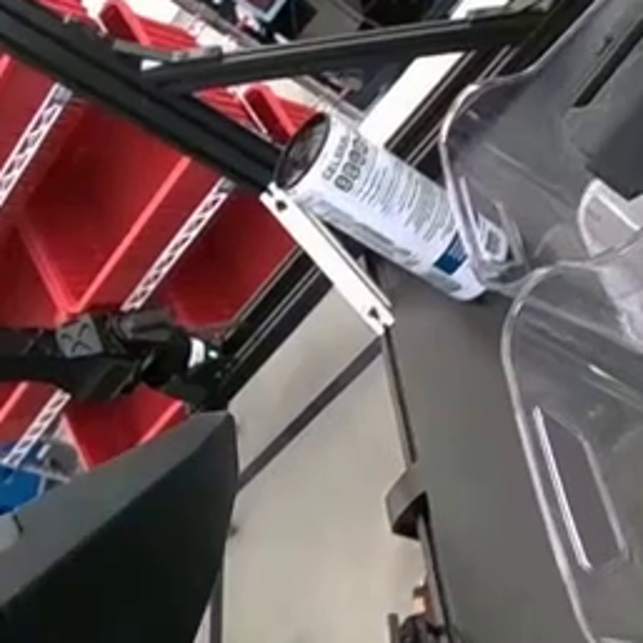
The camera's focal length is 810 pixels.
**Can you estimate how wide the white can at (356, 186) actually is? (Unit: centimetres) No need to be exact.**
~6 cm

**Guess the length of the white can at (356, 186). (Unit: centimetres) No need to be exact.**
~14 cm

